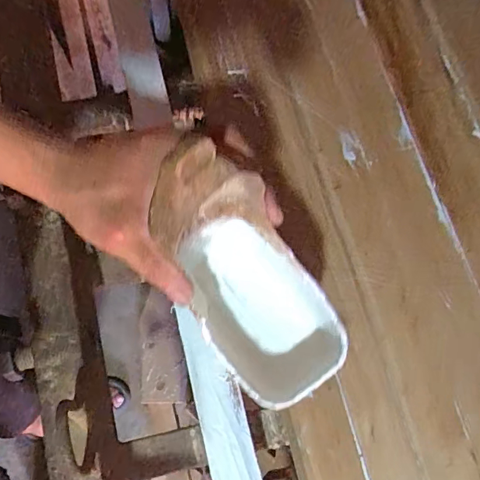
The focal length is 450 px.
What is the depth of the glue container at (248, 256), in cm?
34.1
